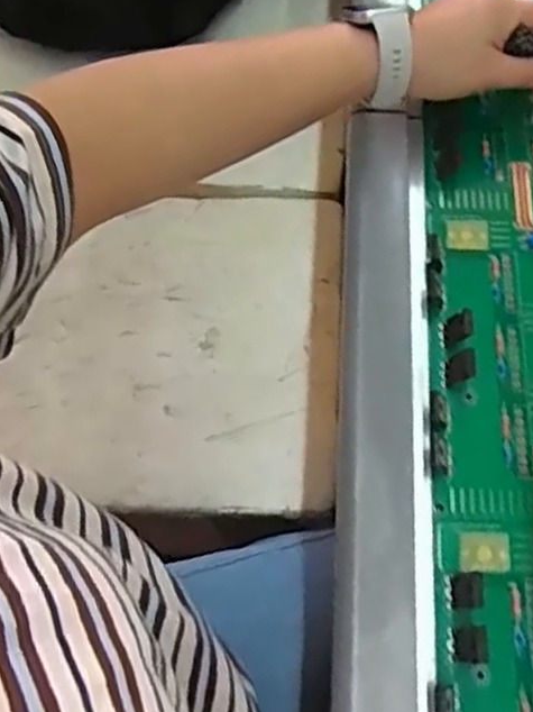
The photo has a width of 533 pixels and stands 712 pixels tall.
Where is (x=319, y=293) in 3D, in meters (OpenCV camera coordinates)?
(0.047, -0.057, 0.700)

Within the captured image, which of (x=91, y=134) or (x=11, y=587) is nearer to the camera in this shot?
(x=11, y=587)

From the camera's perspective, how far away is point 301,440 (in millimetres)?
671

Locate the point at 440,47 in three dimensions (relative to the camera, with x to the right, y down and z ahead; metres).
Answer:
(0.102, -0.180, 0.437)

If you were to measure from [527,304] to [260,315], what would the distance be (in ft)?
0.950

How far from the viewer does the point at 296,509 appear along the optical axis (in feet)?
2.162

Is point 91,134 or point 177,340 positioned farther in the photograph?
point 177,340

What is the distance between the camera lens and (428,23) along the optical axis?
43.2 centimetres

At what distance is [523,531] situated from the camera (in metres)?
0.427

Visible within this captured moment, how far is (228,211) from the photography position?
743 mm

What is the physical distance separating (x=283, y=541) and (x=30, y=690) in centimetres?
37.8

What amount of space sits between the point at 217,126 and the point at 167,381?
1.029ft

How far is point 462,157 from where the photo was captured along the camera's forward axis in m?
0.491

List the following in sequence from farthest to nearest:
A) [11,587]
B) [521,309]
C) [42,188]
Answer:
[521,309] → [42,188] → [11,587]

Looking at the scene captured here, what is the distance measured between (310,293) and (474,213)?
0.787 feet

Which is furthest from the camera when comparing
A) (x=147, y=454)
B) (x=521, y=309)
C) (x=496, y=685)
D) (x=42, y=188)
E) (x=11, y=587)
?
(x=147, y=454)

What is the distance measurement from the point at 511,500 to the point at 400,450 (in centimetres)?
6.2

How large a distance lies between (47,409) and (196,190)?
233 mm

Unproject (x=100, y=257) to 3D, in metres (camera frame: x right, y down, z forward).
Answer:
(-0.149, -0.093, 0.733)

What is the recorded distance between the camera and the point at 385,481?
444 millimetres

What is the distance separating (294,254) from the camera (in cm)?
71.8

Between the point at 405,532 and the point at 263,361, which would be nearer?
the point at 405,532

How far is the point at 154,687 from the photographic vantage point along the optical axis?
0.326 m
